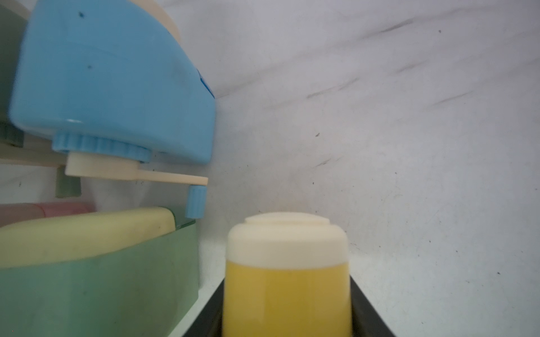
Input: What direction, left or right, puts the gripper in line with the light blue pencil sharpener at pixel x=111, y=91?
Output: Left
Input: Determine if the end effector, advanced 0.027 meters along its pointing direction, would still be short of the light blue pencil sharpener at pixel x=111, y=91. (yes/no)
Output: No
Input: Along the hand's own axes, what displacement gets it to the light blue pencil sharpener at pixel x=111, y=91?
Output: Left 0.063 meters, then up 0.080 meters, then forward 0.013 meters
